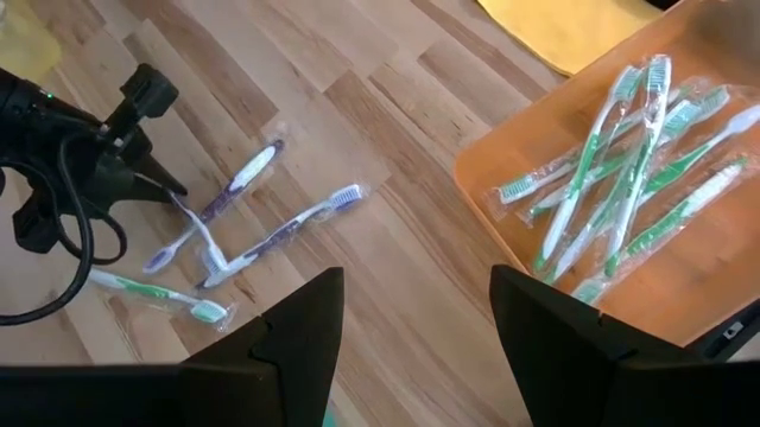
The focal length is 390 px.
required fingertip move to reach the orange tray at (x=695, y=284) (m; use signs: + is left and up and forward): [-0.228, -0.100, +0.162]
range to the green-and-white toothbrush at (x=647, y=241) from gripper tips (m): 0.278
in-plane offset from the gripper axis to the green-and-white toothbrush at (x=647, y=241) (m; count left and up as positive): [-0.197, -0.072]
